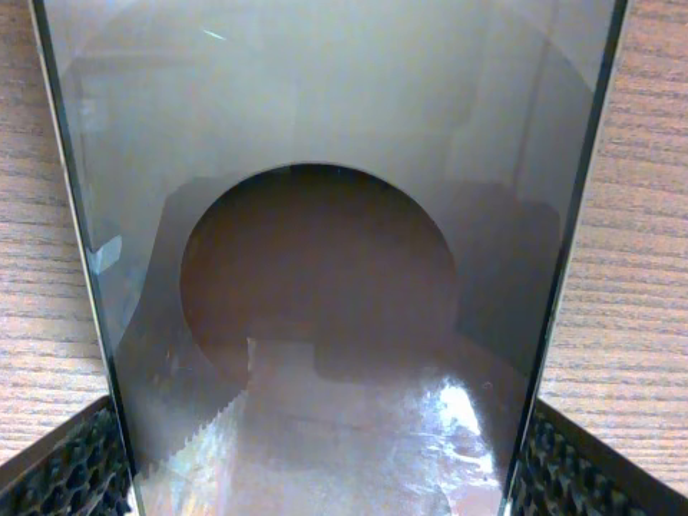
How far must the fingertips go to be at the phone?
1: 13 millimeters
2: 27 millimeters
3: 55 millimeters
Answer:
3
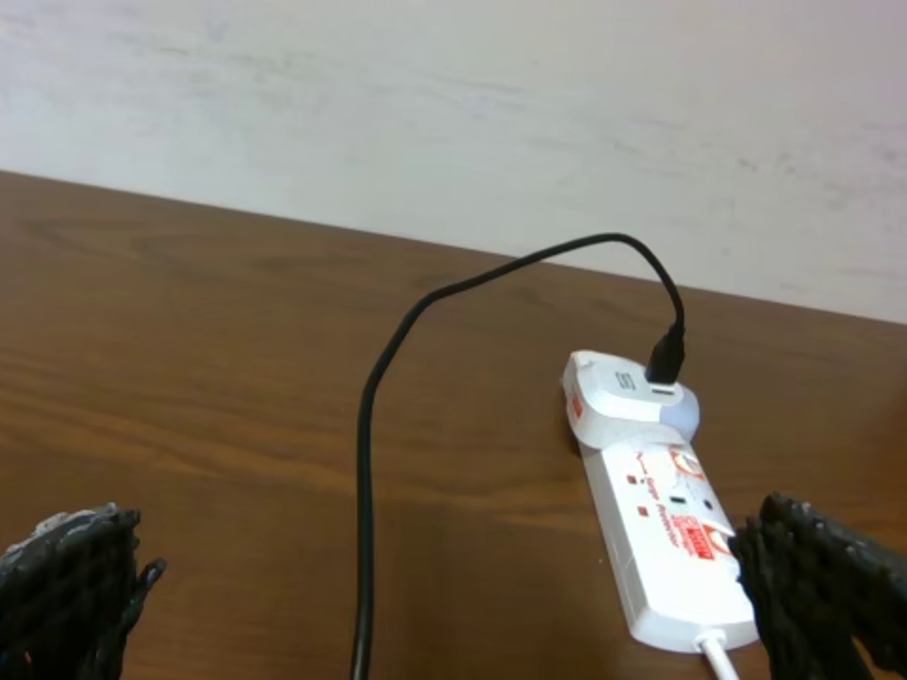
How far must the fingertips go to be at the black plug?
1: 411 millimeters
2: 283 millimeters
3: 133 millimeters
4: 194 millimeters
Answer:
2
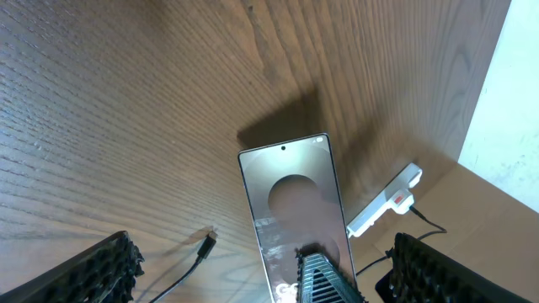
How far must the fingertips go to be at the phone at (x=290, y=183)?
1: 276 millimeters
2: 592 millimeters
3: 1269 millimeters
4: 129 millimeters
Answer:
4
